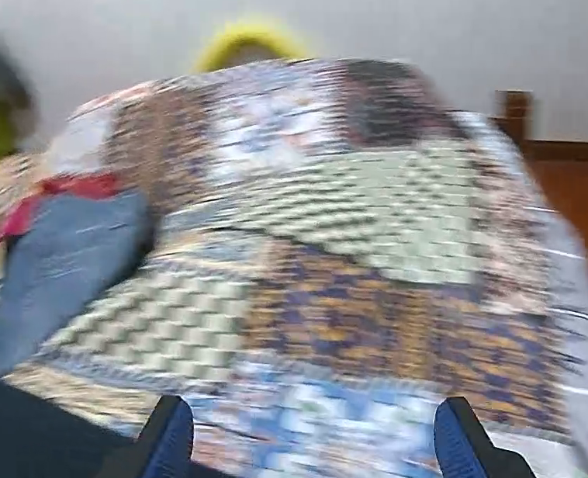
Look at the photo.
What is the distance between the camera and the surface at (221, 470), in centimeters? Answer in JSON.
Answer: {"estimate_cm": 29.6}
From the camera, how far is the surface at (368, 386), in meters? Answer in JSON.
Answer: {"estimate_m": 0.379}
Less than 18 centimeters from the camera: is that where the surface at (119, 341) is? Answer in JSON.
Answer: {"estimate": false}
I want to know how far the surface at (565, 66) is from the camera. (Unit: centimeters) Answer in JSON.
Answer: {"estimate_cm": 137.8}
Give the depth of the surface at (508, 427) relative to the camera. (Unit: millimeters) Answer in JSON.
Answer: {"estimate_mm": 325}
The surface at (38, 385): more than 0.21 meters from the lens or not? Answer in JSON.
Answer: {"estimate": true}
